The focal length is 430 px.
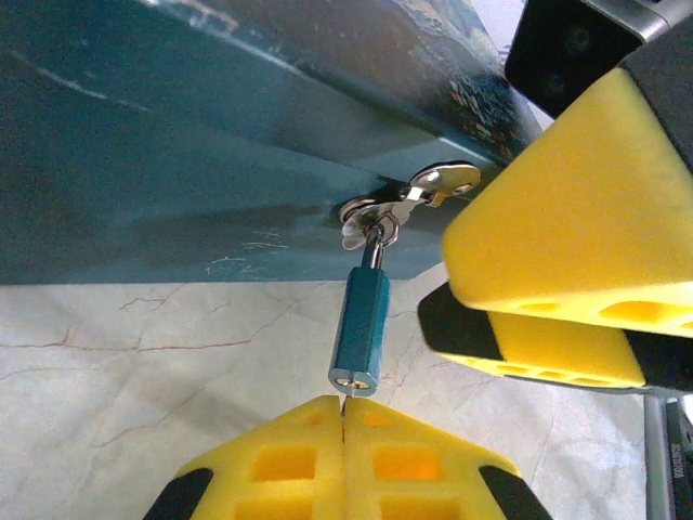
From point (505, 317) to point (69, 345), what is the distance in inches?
4.31

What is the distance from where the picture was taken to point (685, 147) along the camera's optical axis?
0.055 m

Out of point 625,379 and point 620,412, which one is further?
point 620,412

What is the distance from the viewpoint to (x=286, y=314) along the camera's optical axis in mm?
133

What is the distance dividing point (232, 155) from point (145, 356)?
5.6 centimetres

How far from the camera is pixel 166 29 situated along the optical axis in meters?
0.045

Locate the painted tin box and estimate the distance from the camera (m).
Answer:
(161,141), 0.062 m

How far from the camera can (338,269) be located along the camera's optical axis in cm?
14.5

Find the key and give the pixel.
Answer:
(342, 402)

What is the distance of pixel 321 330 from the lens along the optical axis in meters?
0.140

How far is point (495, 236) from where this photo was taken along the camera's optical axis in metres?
0.072

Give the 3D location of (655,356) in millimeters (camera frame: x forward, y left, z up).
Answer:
(117, -88, -27)

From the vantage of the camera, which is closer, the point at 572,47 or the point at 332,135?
the point at 332,135

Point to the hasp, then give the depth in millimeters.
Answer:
(417, 196), 101 millimeters

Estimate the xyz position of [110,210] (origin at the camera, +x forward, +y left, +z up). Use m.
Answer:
(0.074, 0.040, 0.009)

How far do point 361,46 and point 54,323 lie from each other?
82mm

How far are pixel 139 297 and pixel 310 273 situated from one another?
5.4 cm

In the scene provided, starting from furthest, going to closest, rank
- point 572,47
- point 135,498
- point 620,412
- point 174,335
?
1. point 620,412
2. point 572,47
3. point 174,335
4. point 135,498

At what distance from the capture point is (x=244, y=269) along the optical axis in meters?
0.119

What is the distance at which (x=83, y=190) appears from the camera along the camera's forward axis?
0.219 feet

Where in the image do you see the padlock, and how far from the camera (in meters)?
(361,325), 0.095 meters

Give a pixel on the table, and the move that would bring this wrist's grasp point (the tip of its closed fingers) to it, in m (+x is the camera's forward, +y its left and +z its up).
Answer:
(130, 412), offset (-0.002, 0.046, 0.003)
